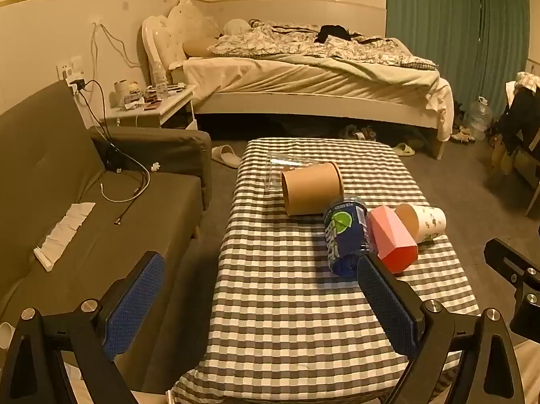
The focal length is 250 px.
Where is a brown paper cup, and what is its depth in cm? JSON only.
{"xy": [312, 188], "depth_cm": 37.3}
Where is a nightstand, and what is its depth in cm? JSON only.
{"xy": [153, 108], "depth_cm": 105.6}
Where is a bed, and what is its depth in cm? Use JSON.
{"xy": [310, 76], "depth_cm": 137.2}
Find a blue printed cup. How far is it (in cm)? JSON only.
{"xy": [344, 236], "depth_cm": 30.4}
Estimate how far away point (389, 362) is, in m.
0.21
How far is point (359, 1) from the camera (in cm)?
208.1
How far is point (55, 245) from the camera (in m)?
0.58
